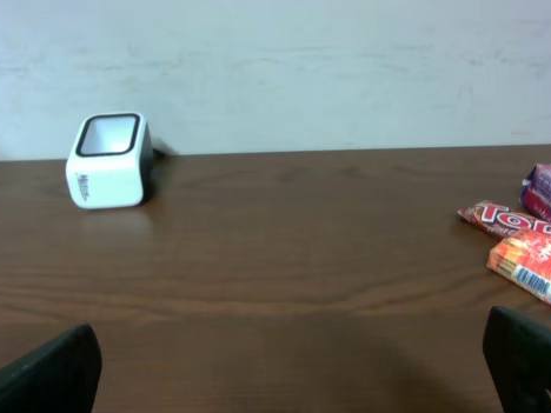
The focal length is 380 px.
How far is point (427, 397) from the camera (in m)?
0.256
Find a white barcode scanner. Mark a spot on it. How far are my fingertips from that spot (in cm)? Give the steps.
Where the fingertips would meet: pixel (280, 350), depth ≈ 9.5 cm
White barcode scanner: pixel (111, 160), depth ≈ 44.3 cm
Ahead = object depth − fingertip depth = 44.3 − 9.5 = 34.8 cm
Right of the fingertips ≈ -19.8 cm
Down from the fingertips ≈ -9.3 cm
Total distance = √(ahead² + right² + down²) = √(34.8² + (-19.8)² + (-9.3)²) = 41.1 cm
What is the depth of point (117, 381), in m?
0.273
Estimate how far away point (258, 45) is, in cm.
52.8
